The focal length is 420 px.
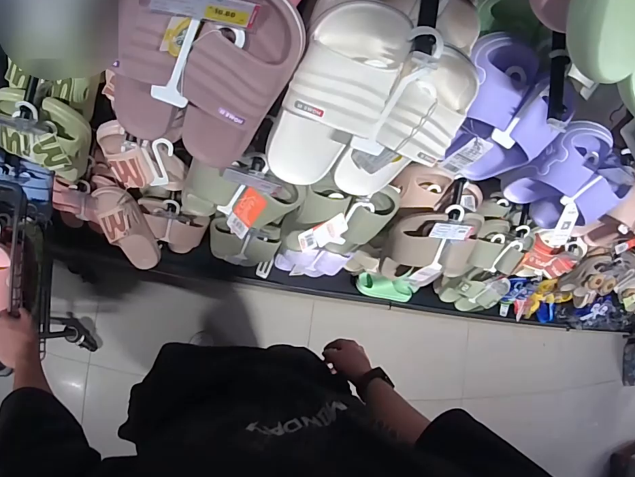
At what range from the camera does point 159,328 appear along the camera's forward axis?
1320 mm

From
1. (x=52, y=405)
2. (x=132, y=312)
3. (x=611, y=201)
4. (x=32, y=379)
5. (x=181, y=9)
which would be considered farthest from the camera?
(x=132, y=312)

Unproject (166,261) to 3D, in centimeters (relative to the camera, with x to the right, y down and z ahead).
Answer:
(-46.4, 7.5, 123.2)

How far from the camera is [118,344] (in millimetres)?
1248

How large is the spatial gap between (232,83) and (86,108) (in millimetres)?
487

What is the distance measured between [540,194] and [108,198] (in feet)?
3.071

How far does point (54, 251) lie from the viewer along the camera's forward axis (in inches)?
43.99

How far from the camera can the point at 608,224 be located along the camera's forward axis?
71.3 centimetres

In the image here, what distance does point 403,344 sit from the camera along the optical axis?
1.727 meters

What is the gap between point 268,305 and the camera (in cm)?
152.0

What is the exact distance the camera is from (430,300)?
1619 millimetres

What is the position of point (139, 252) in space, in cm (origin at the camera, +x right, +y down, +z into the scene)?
(-45.3, 4.1, 100.1)

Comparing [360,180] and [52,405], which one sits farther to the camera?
[360,180]

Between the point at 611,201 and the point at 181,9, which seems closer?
the point at 181,9

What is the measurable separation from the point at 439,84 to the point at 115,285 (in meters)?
1.210

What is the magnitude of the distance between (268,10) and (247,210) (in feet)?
1.427

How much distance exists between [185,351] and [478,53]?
0.624m

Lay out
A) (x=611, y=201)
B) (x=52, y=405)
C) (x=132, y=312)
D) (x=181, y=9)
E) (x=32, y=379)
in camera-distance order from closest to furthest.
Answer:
(x=181, y=9), (x=52, y=405), (x=32, y=379), (x=611, y=201), (x=132, y=312)

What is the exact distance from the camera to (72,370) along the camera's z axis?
122.9 cm

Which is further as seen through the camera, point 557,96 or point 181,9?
point 557,96

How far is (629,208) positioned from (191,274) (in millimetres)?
1219

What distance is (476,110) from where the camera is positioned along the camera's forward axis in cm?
49.0

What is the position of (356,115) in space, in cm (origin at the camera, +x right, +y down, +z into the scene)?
(4.1, -12.7, 41.8)
